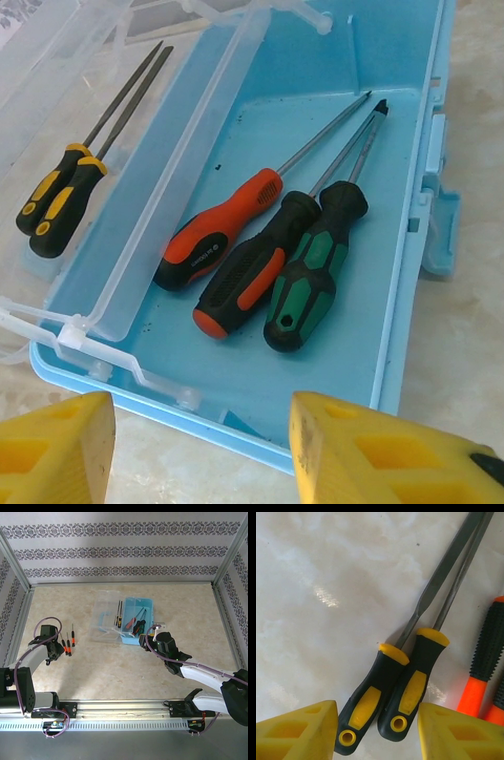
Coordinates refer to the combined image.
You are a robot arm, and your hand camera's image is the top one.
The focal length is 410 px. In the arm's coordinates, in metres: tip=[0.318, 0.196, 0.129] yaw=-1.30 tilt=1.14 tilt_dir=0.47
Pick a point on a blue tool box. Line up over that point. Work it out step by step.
Blue tool box: at (357, 347)
Spot straight below the gripper: (259, 454)
Error right in the picture ≈ 0.036 m
Error up in the picture ≈ 0.058 m
Picture right, in the arm's axes = (cos(yaw), sin(yaw)) = (cos(-1.30), sin(-1.30)) = (0.267, -0.964)
Picture up, in the arm's axes = (-sin(yaw), cos(yaw)) = (0.964, 0.267)
Move = error right × picture right + error up × picture up = 0.036 × (0.267, -0.964) + 0.058 × (0.964, 0.267) = (0.066, -0.019) m
Goal = tip + move = (0.318, 0.196) + (0.066, -0.019) = (0.384, 0.177) m
Distance to move = √(0.066² + (-0.019)²) = 0.069 m
Lined up already (within 0.02 m)? 0.069 ≥ 0.02, so no
